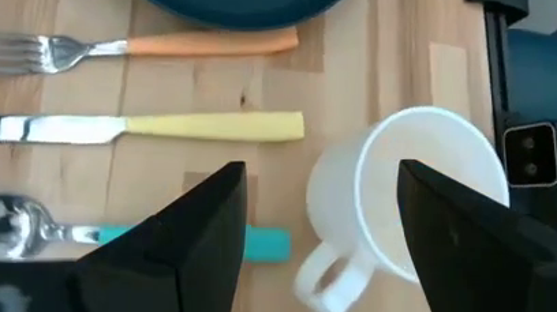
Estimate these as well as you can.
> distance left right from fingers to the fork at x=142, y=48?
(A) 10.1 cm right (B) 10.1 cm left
B
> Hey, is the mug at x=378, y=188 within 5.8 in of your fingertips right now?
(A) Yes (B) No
B
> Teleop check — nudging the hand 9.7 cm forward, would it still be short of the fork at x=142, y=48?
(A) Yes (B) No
A
